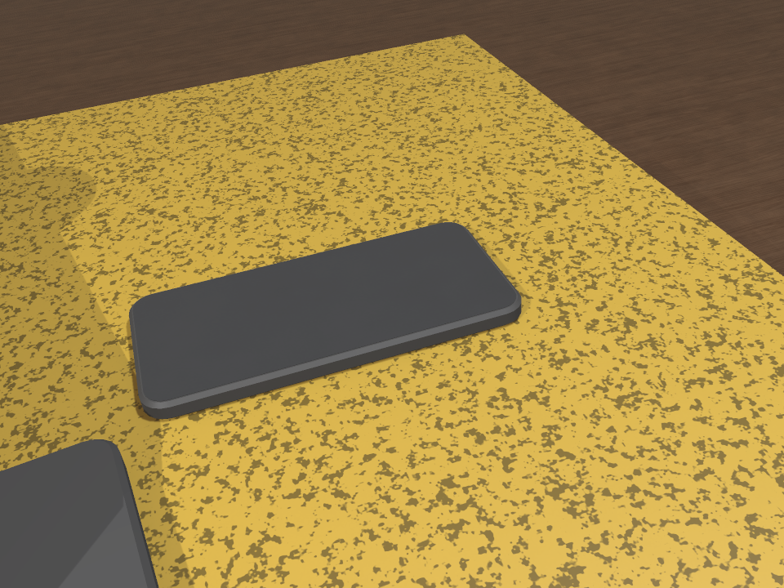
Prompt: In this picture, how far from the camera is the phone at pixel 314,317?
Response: From the lens, the phone at pixel 314,317 is about 31.2cm away.

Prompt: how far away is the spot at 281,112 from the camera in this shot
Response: The spot at 281,112 appears at a camera distance of 49.0cm.

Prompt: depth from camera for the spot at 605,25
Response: The distance between the lens and the spot at 605,25 is 242.9cm.

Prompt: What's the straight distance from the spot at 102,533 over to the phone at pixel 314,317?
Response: The 3D distance between the spot at 102,533 and the phone at pixel 314,317 comes to 11.2cm.

